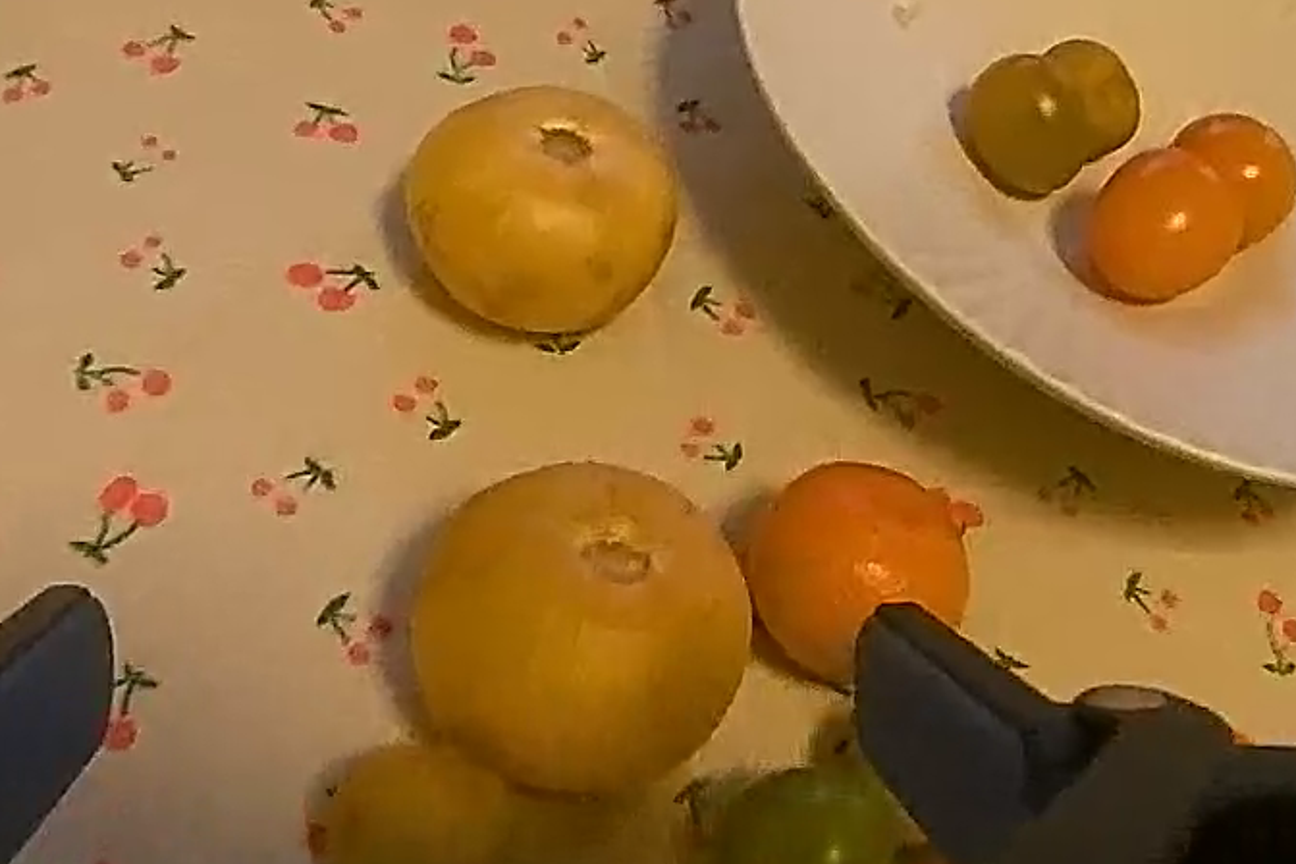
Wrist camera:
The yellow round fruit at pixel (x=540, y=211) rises 3.4 cm from the table.
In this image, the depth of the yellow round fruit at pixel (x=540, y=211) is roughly 26.1 cm.
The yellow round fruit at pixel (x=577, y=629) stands 3.8 cm high.
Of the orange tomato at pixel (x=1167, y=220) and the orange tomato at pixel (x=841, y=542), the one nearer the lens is the orange tomato at pixel (x=841, y=542).
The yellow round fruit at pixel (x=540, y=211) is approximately 4.9 cm in width.
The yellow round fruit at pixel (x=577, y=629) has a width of 5.0 cm.
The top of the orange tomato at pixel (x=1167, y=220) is 3.7 cm above the table.
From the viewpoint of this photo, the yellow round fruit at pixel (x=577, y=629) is 19.9 cm away.
